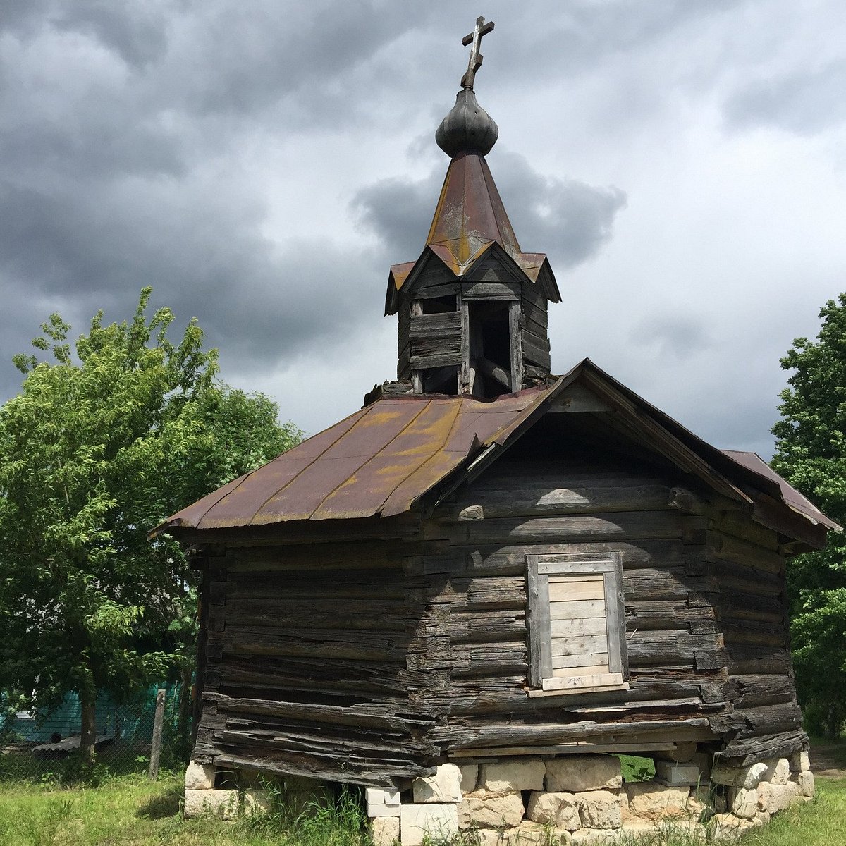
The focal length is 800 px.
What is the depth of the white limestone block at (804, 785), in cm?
1007.8
